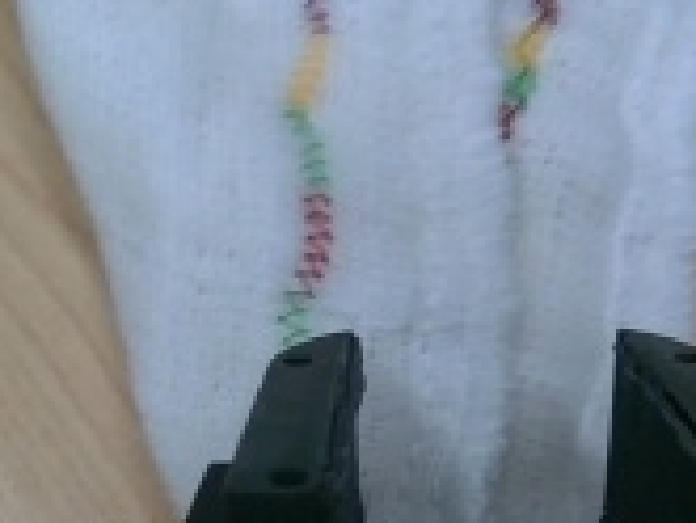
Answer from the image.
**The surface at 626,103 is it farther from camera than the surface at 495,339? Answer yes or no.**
yes

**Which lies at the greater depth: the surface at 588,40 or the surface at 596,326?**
the surface at 588,40

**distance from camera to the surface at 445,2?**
5.1 in

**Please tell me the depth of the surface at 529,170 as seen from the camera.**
4.5 in

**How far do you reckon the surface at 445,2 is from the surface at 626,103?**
1.2 in

